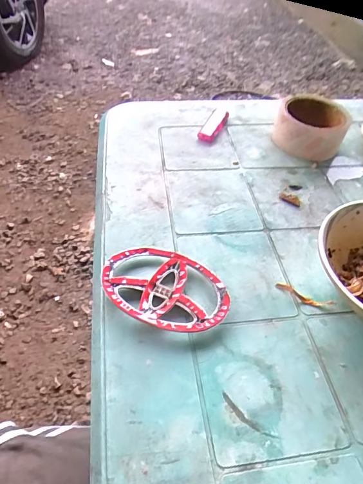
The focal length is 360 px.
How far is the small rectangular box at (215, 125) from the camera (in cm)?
51.7
